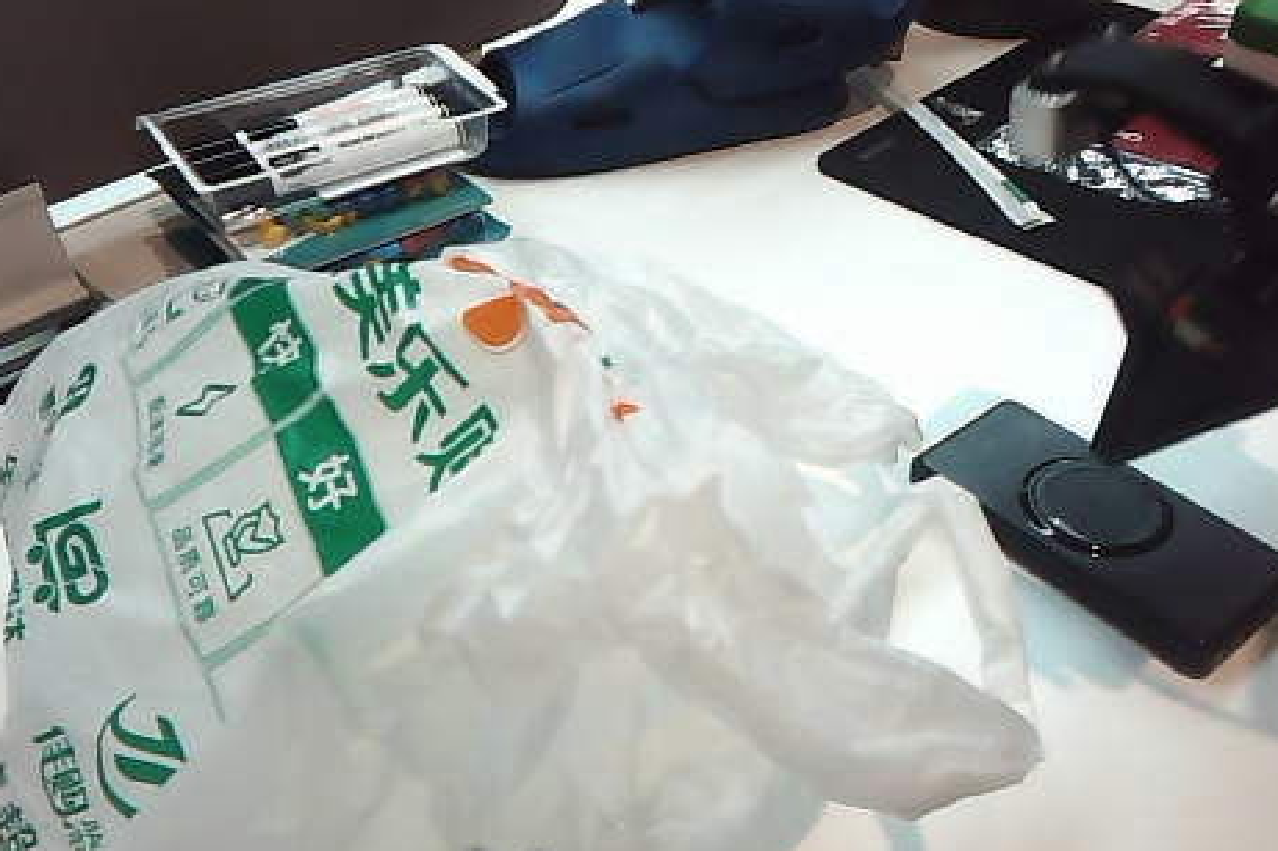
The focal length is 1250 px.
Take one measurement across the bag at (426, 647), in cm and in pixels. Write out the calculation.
Physical span ≈ 27.2 cm
Edge pixels: (10, 681), (1007, 601)
Span in the image = √((1007 − 10)² + (681 − 601)²) = 1000 px
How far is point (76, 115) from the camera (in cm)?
70.2
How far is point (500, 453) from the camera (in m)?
0.297
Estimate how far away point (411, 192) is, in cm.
67.5
